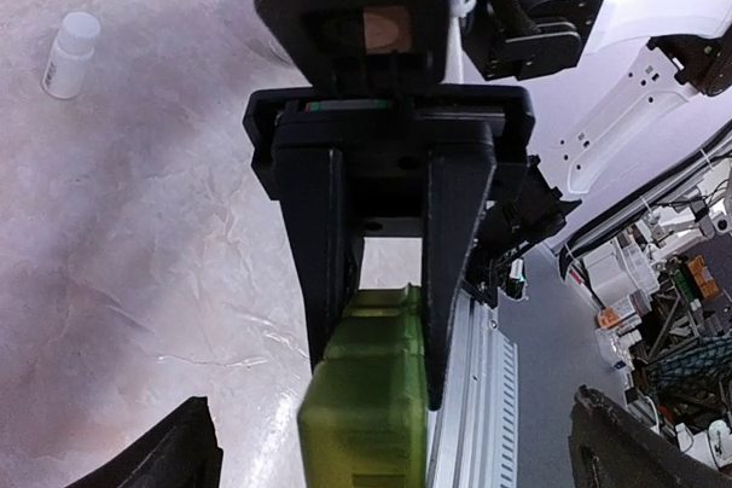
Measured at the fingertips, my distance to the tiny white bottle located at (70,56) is 29 cm.
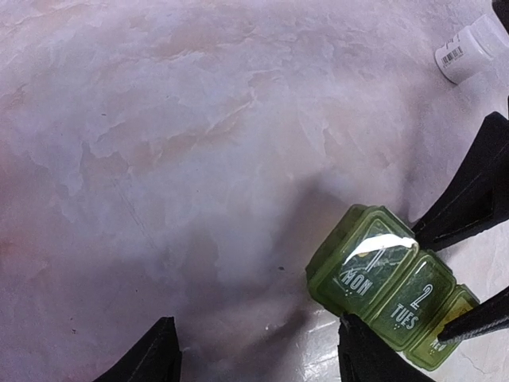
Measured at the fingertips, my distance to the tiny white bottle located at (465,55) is 21 cm.
